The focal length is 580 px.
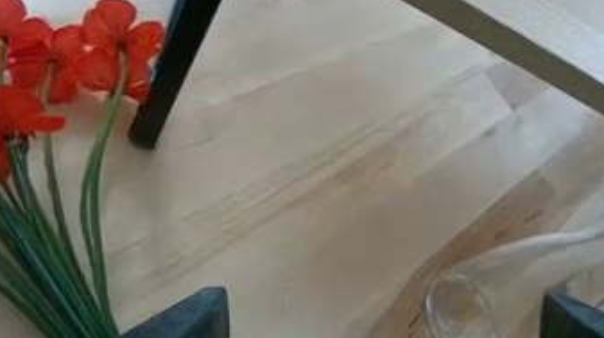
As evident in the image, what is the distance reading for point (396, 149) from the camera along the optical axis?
36.4 centimetres

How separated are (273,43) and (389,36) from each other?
0.10 m

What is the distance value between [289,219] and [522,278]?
16.2cm

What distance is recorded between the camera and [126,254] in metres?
0.26

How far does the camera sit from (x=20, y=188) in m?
0.24

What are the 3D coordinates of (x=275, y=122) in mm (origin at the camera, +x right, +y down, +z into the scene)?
(-14, -26, 331)

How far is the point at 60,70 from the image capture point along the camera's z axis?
0.28m

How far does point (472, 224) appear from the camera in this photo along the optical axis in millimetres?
363

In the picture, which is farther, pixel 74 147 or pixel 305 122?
pixel 305 122

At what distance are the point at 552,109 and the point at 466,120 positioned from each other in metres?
0.10

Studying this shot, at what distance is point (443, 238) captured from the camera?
0.35 metres

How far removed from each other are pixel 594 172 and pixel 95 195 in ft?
1.23

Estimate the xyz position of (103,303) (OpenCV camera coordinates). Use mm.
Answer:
(-81, 55, 240)

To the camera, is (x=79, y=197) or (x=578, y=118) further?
(x=578, y=118)

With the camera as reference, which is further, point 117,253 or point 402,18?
point 402,18

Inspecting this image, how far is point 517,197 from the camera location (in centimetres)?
39.5

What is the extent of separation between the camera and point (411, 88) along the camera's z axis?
396 mm
